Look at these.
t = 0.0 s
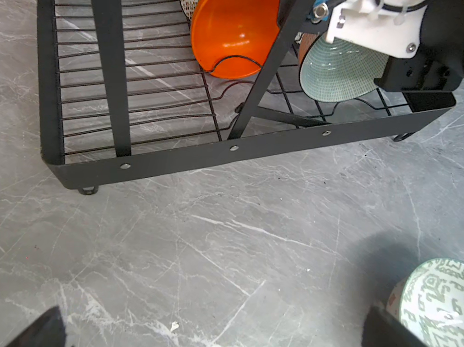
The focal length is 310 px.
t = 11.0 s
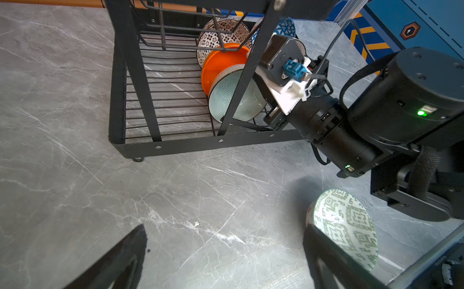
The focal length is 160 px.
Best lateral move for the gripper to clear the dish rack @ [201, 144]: right.
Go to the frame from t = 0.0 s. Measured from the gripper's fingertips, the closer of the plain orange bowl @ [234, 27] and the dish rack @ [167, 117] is the dish rack.
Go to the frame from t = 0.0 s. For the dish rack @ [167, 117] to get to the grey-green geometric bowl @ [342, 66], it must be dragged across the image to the right.
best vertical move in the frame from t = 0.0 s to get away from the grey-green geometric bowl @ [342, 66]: down
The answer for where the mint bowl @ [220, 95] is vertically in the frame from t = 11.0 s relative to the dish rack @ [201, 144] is up.
